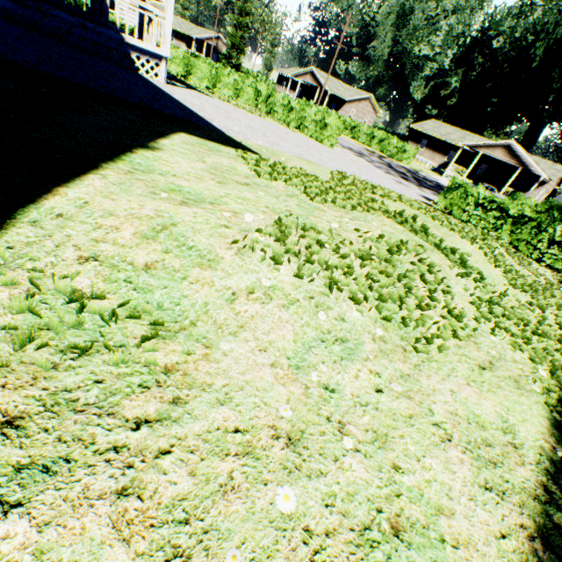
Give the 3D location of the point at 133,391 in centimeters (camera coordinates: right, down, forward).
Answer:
(-75, 56, 142)

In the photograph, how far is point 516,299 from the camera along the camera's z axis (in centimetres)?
520

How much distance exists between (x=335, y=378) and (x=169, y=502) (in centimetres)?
128

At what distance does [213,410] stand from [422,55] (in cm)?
9140

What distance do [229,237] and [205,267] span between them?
40 centimetres

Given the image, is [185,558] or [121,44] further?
[121,44]

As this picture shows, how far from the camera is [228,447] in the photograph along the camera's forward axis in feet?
4.52

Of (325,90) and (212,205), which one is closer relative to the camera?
(212,205)

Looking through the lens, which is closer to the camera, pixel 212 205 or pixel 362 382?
pixel 362 382

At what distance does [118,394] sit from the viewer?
1.38m

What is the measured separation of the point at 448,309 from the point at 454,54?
7267 cm

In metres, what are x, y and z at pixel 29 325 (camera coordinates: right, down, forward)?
(-1.35, 0.24, 1.51)

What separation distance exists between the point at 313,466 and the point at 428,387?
1410 millimetres

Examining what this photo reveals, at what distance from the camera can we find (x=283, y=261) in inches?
90.2

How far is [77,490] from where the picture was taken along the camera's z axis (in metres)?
1.05

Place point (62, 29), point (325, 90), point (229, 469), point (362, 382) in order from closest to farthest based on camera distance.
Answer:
point (229, 469)
point (362, 382)
point (62, 29)
point (325, 90)

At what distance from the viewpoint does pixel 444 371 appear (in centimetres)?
266

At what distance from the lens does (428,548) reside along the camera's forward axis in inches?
52.8

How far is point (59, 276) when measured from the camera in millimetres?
1812

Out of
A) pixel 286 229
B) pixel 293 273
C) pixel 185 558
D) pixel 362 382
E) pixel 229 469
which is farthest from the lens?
pixel 286 229

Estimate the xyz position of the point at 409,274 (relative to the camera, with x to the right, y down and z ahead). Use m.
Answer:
(1.54, -0.08, 3.36)

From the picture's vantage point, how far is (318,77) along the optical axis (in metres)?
46.7

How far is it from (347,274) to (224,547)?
197 centimetres
